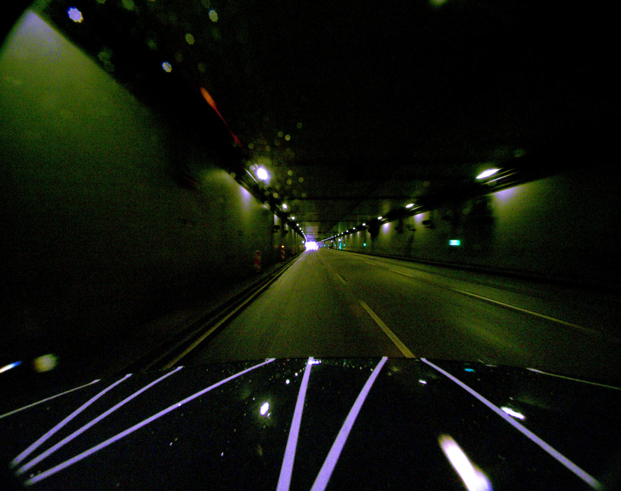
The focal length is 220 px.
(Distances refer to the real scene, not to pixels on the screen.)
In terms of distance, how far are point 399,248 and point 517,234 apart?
537 inches

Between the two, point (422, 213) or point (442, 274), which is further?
point (422, 213)

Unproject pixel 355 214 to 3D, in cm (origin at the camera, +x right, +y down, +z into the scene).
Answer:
(504, -390, 2524)

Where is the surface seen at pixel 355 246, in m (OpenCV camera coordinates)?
(9.69, -0.43, 48.35)

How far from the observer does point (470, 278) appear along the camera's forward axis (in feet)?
30.8

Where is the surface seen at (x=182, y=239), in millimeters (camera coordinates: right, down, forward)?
(-3181, -206, 5354)

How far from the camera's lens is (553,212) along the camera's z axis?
8425 mm

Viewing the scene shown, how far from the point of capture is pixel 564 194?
803 cm

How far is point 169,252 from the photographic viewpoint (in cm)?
489

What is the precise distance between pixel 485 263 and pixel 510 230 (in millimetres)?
2168

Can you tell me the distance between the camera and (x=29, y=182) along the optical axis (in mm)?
2488

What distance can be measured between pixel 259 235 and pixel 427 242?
44.3 ft

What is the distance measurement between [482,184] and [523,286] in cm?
653

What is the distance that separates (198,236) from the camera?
20.1 ft

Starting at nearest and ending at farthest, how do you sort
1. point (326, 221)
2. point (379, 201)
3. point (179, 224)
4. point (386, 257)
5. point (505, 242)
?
point (179, 224)
point (505, 242)
point (379, 201)
point (386, 257)
point (326, 221)

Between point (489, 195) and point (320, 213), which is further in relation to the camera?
point (320, 213)

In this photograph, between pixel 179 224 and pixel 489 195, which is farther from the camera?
pixel 489 195

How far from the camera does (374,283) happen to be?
888 cm

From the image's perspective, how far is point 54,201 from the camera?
273 cm

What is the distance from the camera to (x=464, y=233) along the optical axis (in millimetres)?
13364

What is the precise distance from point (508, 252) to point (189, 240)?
44.0ft

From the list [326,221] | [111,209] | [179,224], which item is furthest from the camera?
[326,221]

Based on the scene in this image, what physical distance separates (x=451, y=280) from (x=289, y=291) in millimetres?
6789
